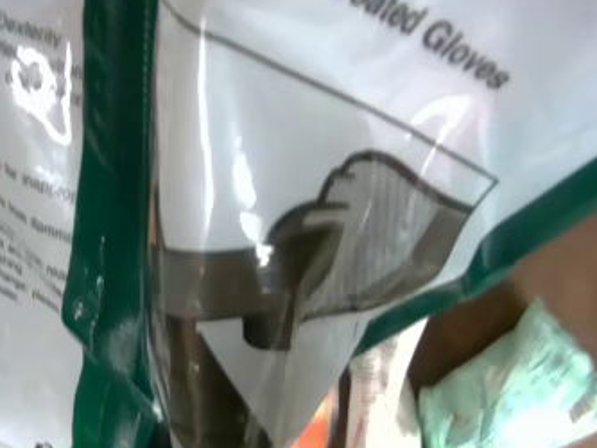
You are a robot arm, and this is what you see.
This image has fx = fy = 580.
### What distance separates the surface at (438,386) from the camera? No need to be exact.
~36 cm

### How far are the surface at (579,336) and the surface at (438,386) from each other? No need to be exact.
~9 cm

### What's the camera's distance to the surface at (515,273)? No need to be exact.
~38 cm

